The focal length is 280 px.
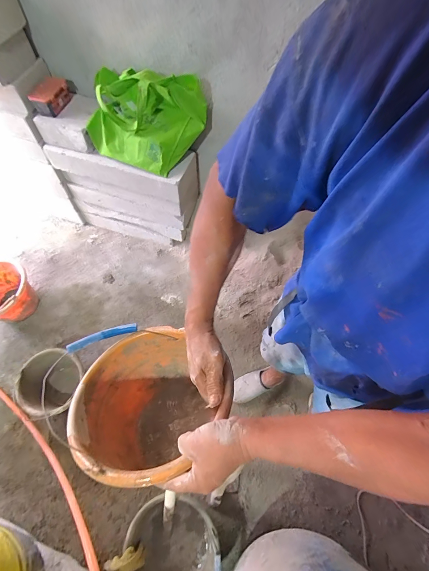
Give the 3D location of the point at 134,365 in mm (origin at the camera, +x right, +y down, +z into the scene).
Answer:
(-170, 171, 573)

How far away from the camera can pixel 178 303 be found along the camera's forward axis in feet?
4.423

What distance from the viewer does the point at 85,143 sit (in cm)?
107.1

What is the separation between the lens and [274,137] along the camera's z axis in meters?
0.255

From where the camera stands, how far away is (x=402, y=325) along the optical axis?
25.7cm

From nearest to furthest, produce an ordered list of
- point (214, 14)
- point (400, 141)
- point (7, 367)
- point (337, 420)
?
point (400, 141) < point (337, 420) < point (214, 14) < point (7, 367)

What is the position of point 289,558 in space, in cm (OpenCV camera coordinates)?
(18.1, 66.7, 65.4)

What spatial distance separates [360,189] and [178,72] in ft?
3.155

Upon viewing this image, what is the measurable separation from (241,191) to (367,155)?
152 millimetres

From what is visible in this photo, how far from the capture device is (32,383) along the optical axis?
1.037 metres

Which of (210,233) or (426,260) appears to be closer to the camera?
(426,260)

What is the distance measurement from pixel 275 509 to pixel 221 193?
1.145 meters

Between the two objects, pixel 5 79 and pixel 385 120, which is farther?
pixel 5 79

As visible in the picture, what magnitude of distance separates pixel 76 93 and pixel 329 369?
1332 mm

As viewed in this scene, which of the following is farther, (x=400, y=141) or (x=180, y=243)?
(x=180, y=243)

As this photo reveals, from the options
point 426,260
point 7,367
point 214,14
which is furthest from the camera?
point 7,367

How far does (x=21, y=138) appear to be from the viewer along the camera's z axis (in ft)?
3.713

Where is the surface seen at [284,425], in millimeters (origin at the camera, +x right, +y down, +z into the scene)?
(86, 175, 337)

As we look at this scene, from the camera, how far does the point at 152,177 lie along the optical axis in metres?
1.066

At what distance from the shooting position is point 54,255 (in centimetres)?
145.4

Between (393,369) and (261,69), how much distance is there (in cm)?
88.4

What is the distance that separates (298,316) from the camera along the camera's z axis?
49.7 centimetres

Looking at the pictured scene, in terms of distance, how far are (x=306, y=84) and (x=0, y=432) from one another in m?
1.568
